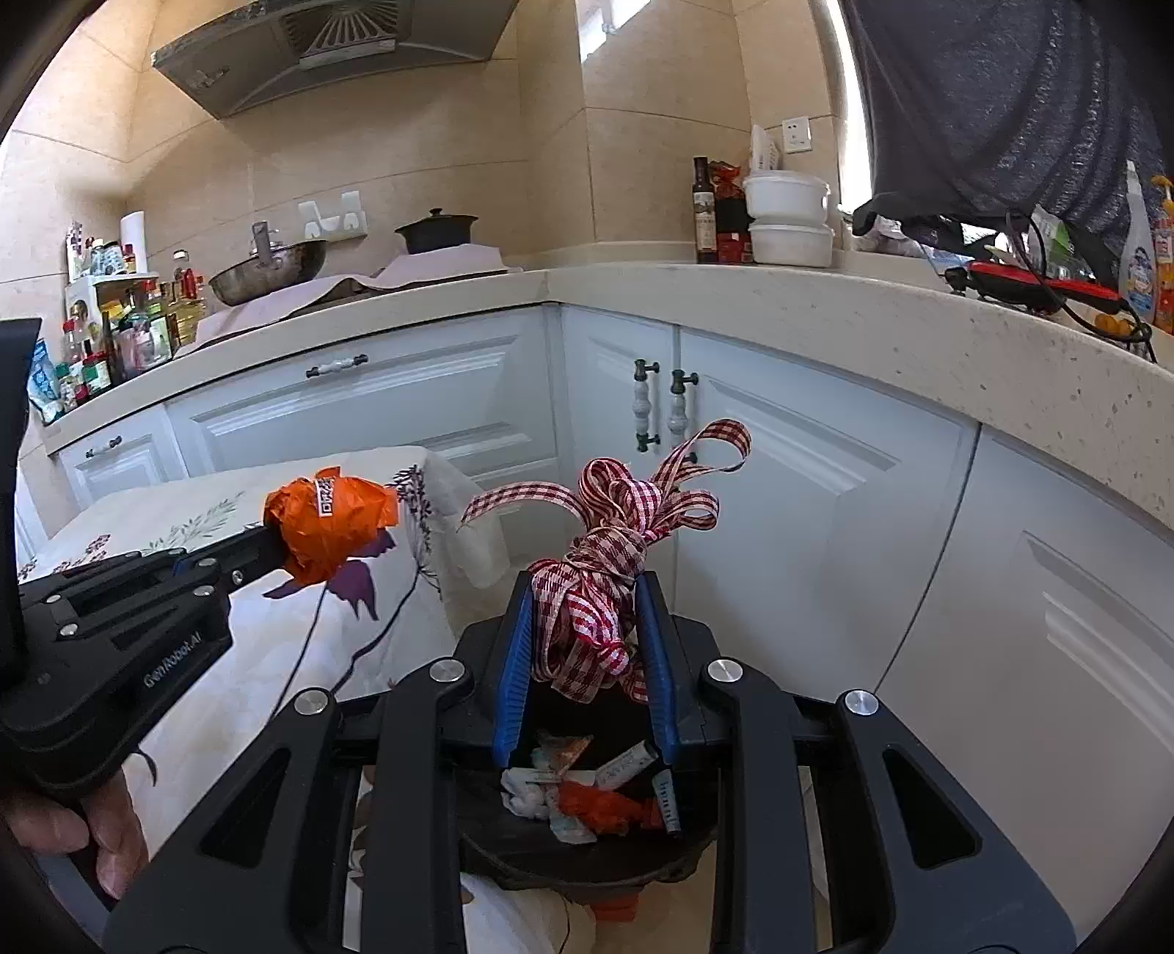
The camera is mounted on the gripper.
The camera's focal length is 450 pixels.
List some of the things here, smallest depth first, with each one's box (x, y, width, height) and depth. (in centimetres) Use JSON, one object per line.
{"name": "white floral tablecloth", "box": [20, 447, 488, 406], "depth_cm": 30.4}
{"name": "black trash bin", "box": [443, 573, 285, 330], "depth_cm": 30.6}
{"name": "white plastic container", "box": [743, 170, 87, 56], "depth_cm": 68.3}
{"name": "white plastic container", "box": [750, 221, 84, 47], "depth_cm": 70.3}
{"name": "dark glass bottle", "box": [693, 156, 25, 107], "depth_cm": 77.5}
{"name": "black cooking pot", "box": [395, 208, 83, 46], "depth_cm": 88.2}

